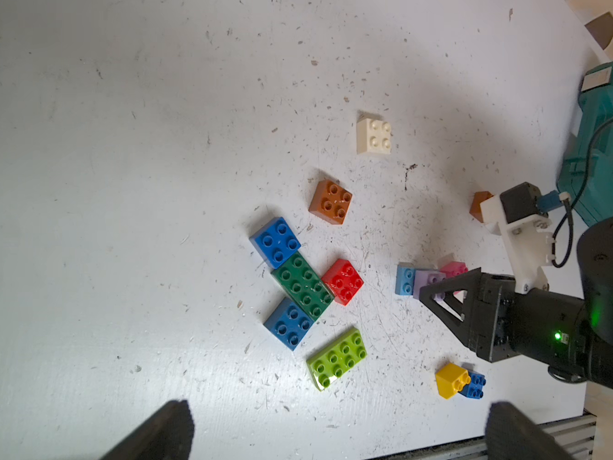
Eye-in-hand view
How far away from the viewer does the blue brick seen at [275, 241] sit (inches)? No need to be exact. Answer: 10 inches
Is the breadth of the blue brick seen at [275, 241] smaller than 0.8 inches? Answer: no
